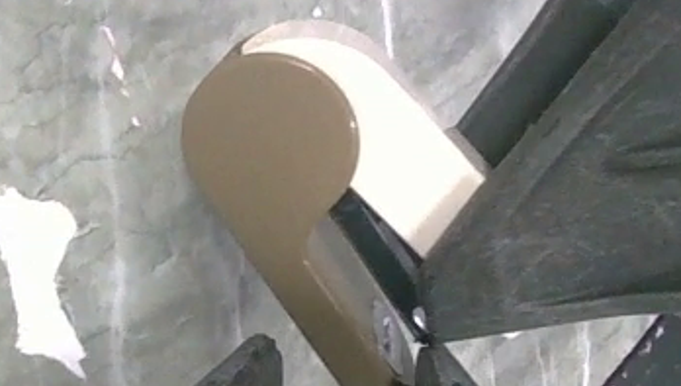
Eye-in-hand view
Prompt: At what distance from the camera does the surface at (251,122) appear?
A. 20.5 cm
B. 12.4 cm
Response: B.

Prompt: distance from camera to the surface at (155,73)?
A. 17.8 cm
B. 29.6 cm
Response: A.

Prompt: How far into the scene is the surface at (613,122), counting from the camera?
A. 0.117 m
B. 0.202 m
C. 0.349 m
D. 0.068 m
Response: A.

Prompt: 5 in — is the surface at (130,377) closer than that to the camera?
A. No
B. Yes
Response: A.

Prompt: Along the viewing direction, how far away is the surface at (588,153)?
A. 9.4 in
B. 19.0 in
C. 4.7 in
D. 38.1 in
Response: C.

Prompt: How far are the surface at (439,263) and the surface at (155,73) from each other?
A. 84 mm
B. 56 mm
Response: A.

